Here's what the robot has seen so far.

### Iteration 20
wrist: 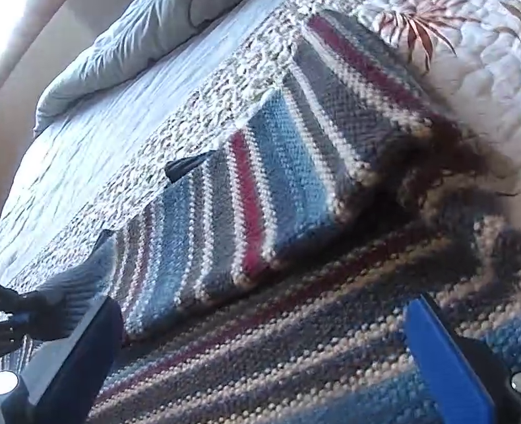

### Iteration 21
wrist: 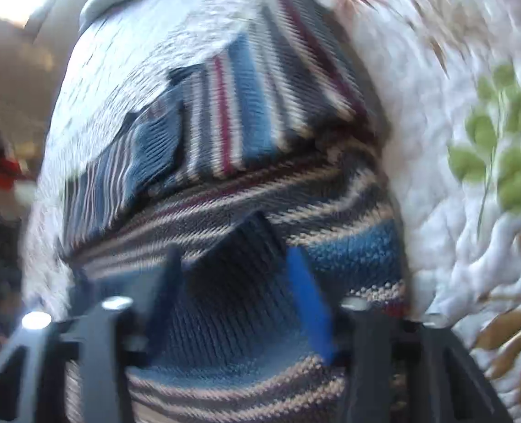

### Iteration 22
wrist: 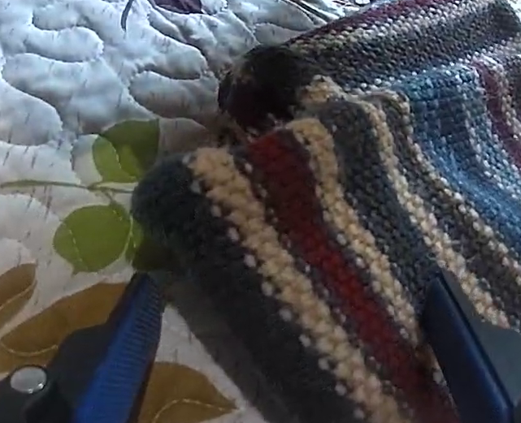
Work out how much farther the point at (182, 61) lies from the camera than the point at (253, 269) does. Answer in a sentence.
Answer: The extra depth of the point at (182, 61) over the point at (253, 269) is 2.5 inches.
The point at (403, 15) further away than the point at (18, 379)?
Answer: yes
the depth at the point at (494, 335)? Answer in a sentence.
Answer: Judging by eye, the point at (494, 335) is 3.6 inches from the camera.
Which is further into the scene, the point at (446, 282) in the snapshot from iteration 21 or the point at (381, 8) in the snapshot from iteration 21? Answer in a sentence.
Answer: Out of the point at (446, 282) in the snapshot from iteration 21 and the point at (381, 8) in the snapshot from iteration 21, the one further from the camera is the point at (381, 8) in the snapshot from iteration 21.
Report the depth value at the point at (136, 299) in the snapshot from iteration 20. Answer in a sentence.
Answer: Measured from the camera, the point at (136, 299) in the snapshot from iteration 20 is 11.3 inches away.
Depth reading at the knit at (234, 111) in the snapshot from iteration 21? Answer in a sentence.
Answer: From the lens, the knit at (234, 111) in the snapshot from iteration 21 is about 9.5 inches away.
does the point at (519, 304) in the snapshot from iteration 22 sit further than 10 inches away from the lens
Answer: no
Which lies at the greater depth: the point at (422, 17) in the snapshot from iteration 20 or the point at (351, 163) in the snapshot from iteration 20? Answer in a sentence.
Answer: As for the point at (422, 17) in the snapshot from iteration 20 and the point at (351, 163) in the snapshot from iteration 20, the farther away is the point at (422, 17) in the snapshot from iteration 20.
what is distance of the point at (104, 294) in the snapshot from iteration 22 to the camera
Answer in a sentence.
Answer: The depth at the point at (104, 294) in the snapshot from iteration 22 is 5.2 inches.
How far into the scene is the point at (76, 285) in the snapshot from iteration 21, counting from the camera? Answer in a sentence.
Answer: From the lens, the point at (76, 285) in the snapshot from iteration 21 is about 15.7 inches away.
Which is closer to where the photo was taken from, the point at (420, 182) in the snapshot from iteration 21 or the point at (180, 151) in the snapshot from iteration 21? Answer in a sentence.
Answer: Looking at the point at (420, 182) in the snapshot from iteration 21 and the point at (180, 151) in the snapshot from iteration 21, the camera sits closer to the point at (420, 182) in the snapshot from iteration 21.
